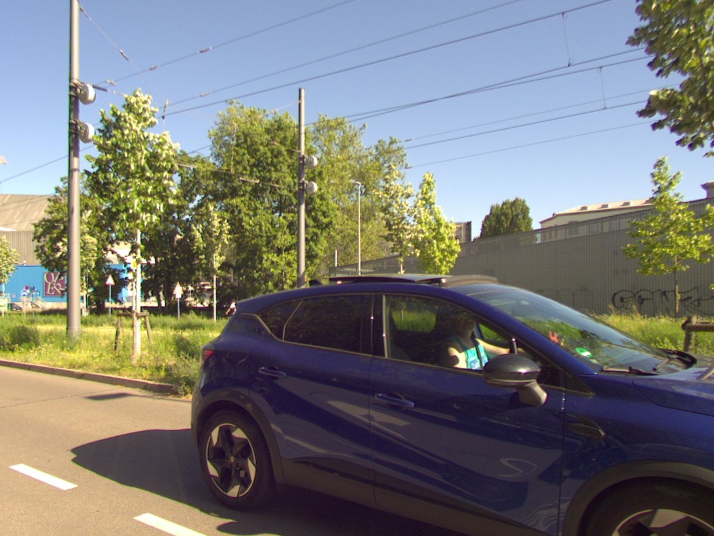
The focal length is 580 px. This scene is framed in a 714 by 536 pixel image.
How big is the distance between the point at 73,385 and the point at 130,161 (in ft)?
14.4

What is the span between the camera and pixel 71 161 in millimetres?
15116

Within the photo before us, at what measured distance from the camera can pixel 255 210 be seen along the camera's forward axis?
44.8 meters

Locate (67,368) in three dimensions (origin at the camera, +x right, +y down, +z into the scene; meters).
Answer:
(-5.68, 1.90, 10.66)

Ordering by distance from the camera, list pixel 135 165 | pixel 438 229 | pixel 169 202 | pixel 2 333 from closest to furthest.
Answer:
pixel 135 165
pixel 169 202
pixel 2 333
pixel 438 229

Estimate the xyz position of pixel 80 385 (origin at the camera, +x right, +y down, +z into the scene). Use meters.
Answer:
(-4.75, 1.97, 9.38)

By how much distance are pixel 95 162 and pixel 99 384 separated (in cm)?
439

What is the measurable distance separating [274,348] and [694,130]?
5508 millimetres

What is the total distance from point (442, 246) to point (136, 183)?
26813mm

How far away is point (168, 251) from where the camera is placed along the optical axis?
51.9 metres

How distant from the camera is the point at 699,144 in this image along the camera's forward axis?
6.87 meters

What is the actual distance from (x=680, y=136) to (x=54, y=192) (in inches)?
2330

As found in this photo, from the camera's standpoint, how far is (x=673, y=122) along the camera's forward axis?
262 inches

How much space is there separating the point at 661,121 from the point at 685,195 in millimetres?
26008

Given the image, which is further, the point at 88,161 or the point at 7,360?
the point at 7,360

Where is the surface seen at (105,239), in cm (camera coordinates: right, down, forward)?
(-2408, -267, 5288)

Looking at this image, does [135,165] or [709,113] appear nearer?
[709,113]

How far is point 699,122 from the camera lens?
6416 mm

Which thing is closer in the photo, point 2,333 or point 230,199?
point 2,333

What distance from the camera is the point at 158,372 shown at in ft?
31.8

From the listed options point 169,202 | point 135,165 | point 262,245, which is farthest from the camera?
point 262,245

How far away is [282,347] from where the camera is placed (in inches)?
148

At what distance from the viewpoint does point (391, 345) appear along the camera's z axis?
4.41 meters
